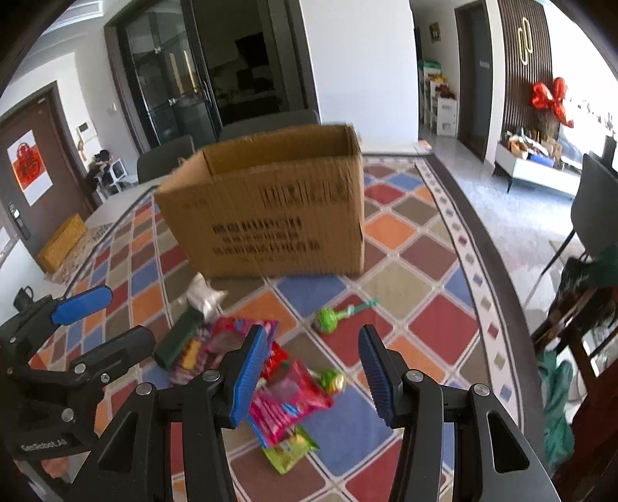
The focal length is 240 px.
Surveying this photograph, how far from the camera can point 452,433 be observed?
14.5cm

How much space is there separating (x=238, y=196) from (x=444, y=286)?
0.25 meters

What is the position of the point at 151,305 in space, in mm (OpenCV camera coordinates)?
(-251, 61, 308)

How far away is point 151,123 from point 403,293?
7.114 ft

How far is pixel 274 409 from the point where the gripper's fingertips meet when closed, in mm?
98

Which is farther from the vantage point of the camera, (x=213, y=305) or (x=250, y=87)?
(x=250, y=87)

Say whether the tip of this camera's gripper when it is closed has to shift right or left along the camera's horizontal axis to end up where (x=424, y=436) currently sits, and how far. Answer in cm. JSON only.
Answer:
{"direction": "right", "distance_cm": 2.9}

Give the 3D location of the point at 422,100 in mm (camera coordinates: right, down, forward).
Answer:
(1754, -2634, 2813)

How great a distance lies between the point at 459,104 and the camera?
7.251 feet

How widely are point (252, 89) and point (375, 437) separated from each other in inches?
155.00

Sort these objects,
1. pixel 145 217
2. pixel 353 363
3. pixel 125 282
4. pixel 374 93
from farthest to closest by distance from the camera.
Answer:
pixel 374 93 → pixel 145 217 → pixel 125 282 → pixel 353 363

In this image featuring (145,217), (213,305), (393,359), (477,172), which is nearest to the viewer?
(393,359)

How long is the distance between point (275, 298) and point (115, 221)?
727mm

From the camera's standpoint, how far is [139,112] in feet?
4.13

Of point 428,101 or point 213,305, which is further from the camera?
point 428,101

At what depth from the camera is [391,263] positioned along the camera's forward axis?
296 mm

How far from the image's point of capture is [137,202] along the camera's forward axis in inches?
25.83

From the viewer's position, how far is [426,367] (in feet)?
0.65

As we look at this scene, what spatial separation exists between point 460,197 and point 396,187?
12.9cm

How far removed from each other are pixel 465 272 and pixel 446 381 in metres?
0.15

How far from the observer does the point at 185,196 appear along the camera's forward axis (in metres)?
0.22

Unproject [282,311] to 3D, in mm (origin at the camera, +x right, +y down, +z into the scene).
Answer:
(-35, 53, 272)

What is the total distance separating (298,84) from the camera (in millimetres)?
1192

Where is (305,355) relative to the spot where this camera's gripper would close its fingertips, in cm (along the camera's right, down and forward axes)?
(-0.8, 5.5, 10.1)

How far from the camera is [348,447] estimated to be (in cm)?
15.9

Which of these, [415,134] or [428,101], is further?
[428,101]

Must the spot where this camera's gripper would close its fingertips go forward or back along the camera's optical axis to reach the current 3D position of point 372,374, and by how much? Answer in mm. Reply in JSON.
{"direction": "back", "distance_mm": 39}
